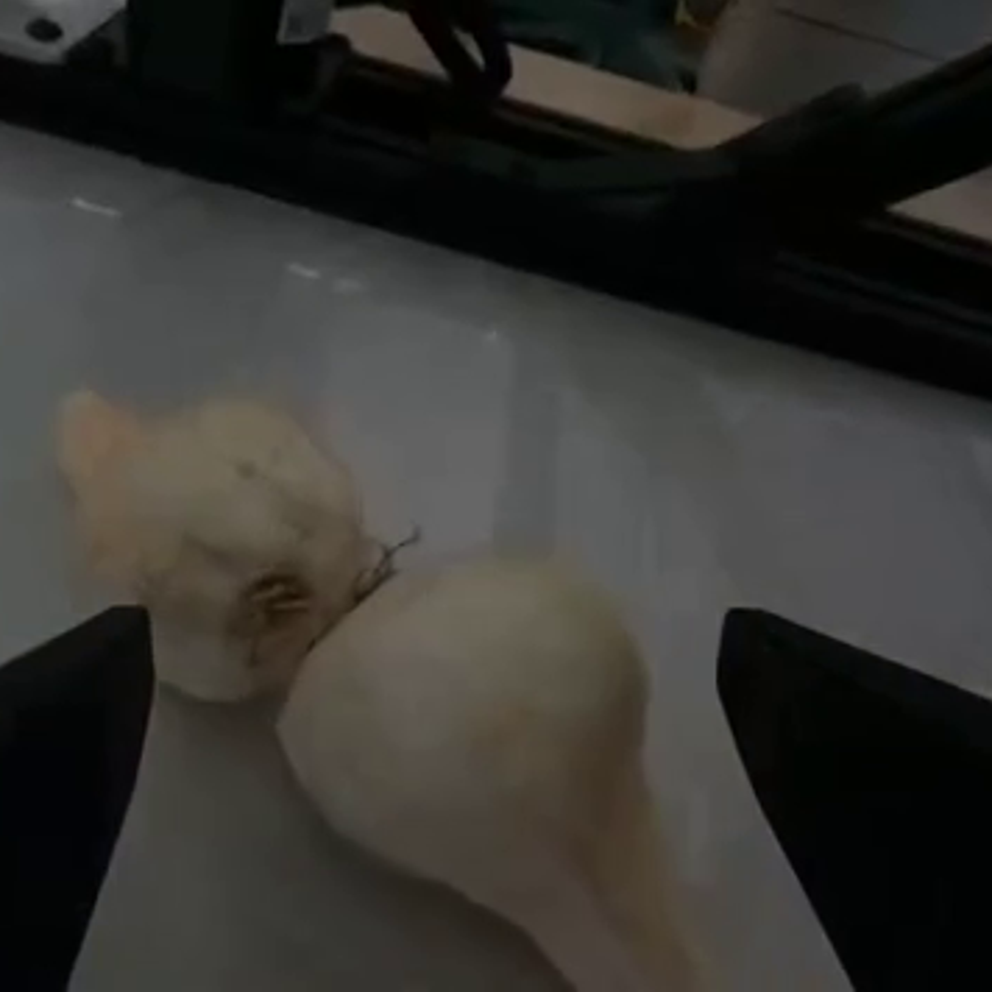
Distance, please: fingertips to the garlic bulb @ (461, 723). ~0.8cm
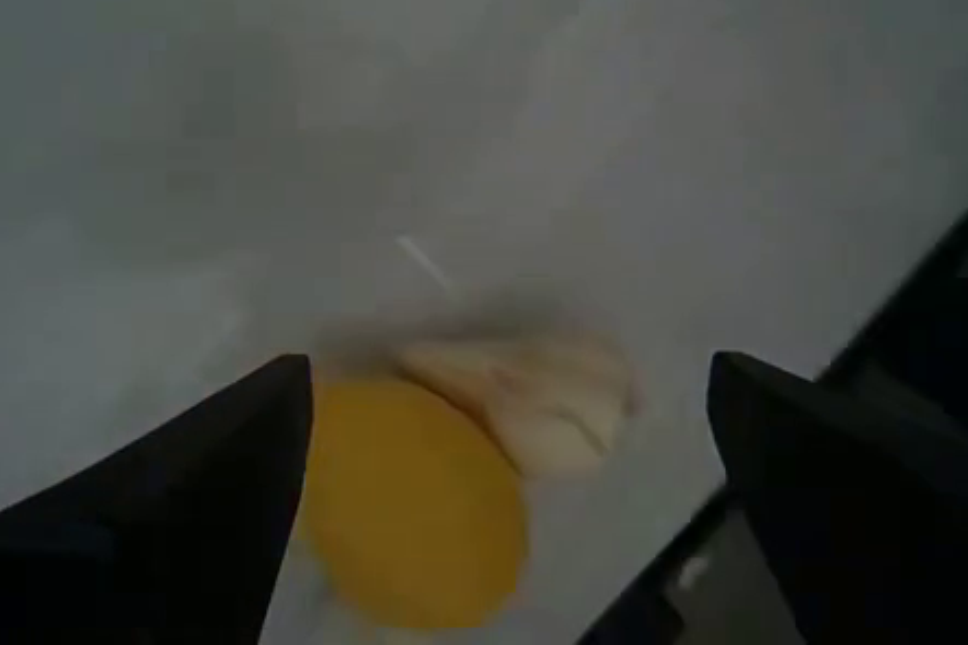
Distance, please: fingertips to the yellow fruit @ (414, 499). ~8.6cm
